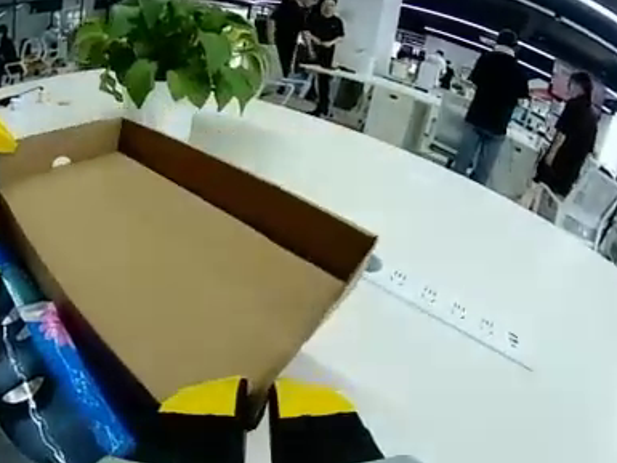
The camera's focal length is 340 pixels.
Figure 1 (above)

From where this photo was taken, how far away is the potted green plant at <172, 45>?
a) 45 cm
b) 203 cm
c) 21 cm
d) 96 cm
a)
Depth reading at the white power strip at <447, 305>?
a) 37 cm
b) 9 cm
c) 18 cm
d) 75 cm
a)
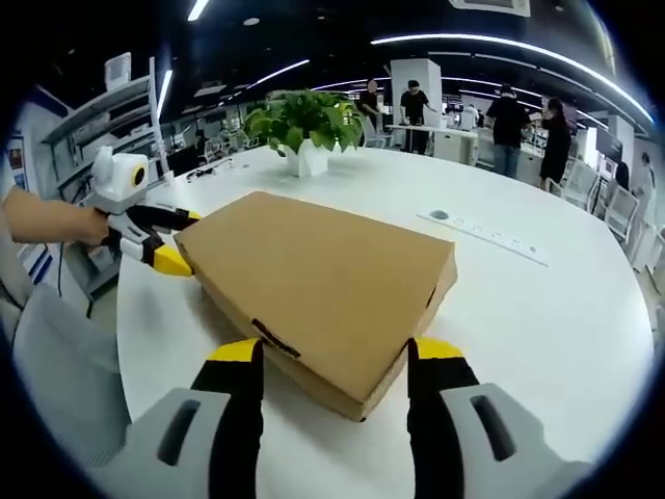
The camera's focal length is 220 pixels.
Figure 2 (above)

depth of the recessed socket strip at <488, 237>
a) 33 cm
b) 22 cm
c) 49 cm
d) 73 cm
a)
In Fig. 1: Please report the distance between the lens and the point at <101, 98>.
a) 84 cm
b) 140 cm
a)
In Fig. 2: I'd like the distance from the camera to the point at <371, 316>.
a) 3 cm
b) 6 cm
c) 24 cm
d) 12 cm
d)
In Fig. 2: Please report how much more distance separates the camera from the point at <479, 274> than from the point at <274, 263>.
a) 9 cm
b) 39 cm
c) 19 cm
a)
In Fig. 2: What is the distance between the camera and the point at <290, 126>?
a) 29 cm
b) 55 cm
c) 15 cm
b)
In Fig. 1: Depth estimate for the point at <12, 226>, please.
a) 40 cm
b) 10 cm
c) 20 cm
c)
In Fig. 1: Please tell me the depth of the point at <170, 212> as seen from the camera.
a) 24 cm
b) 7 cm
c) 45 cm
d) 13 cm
a)
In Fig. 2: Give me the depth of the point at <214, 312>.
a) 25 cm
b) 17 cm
a)
